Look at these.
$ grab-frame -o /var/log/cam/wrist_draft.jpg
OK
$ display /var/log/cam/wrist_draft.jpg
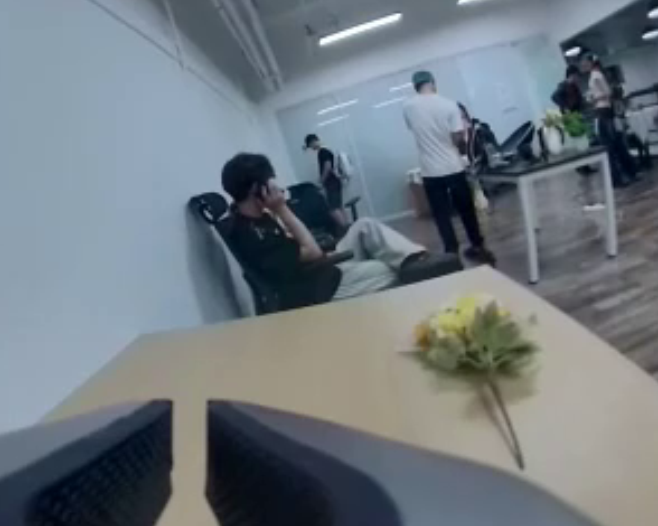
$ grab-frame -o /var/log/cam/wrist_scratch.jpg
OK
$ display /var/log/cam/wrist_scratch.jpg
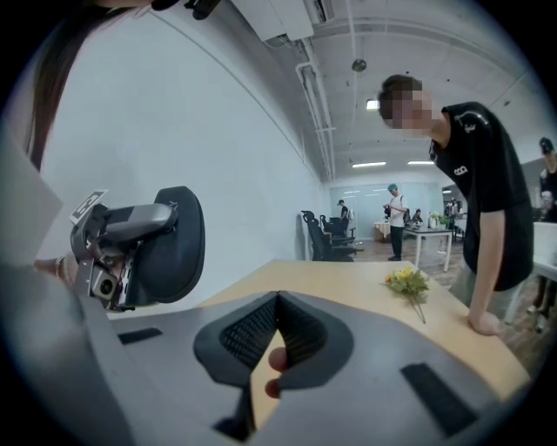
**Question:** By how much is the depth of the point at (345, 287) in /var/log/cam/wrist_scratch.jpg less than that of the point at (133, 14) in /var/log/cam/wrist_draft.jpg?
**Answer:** 0.81 m

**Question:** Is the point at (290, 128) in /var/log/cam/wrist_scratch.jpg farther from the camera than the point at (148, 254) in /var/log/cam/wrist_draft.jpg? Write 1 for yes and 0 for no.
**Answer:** 1

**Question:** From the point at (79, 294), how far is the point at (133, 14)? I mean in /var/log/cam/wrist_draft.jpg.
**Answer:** 1.62 m

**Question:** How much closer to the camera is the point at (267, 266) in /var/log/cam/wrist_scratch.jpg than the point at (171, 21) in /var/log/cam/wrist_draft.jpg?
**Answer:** 1.01 m

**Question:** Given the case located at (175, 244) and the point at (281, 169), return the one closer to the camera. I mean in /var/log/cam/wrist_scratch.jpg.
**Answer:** the case located at (175, 244)

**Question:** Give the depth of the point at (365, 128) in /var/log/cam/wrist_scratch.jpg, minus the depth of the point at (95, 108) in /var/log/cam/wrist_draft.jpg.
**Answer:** 1.94 m

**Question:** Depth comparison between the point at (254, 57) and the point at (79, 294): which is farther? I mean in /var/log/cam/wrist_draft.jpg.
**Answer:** the point at (254, 57)

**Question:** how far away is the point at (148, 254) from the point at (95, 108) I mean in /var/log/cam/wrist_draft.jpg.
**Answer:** 0.58 m

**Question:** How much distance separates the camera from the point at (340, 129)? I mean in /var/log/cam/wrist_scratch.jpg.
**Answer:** 3.06 m

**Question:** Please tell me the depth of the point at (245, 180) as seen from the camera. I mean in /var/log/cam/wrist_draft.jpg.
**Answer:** 1.43 m

